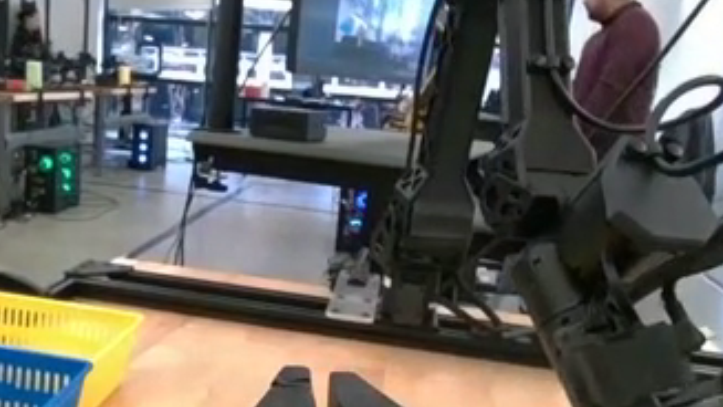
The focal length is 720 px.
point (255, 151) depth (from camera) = 125.6 cm
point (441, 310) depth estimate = 79.8 cm
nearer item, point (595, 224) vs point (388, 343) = Point (595, 224)
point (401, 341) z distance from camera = 73.7 cm
